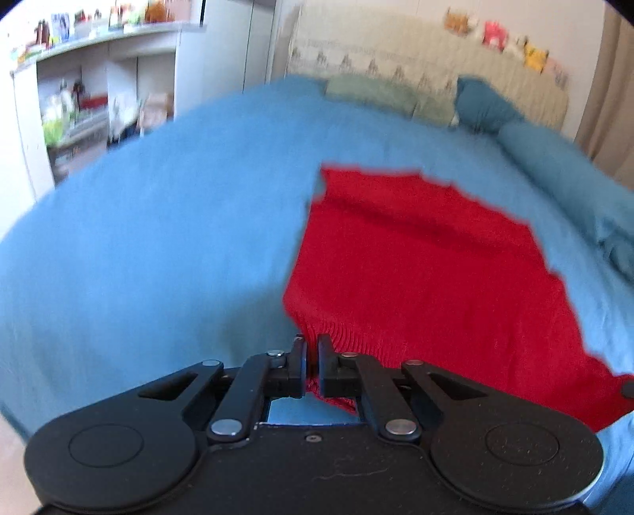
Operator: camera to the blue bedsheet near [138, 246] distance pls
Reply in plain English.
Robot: 30.5cm from the camera.
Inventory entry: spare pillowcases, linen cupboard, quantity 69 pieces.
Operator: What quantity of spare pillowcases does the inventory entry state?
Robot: 69 pieces
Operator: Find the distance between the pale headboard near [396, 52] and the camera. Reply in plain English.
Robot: Depth: 125.1cm.
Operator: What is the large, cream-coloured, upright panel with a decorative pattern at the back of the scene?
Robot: It is the headboard of a bed.
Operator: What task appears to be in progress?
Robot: Handling or folding a garment
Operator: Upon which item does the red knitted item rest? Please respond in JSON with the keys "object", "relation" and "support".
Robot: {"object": "red knitted item", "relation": "on", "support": "bed"}
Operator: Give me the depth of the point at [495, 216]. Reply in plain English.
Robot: It's about 50.3cm away.
